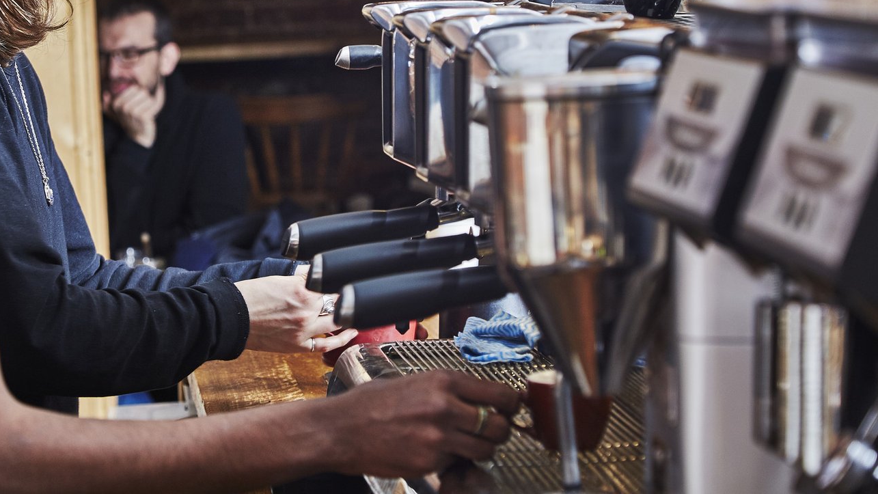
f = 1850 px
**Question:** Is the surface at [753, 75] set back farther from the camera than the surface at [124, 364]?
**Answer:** nope

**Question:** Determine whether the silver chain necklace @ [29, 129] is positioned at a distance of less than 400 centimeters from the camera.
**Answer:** yep

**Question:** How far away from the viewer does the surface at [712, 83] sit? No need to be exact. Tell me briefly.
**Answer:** Roughly 111 centimeters from the viewpoint.

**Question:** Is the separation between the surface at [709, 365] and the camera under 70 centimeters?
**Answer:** nope

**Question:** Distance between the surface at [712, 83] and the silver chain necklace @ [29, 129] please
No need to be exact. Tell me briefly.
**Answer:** About 78 centimeters.

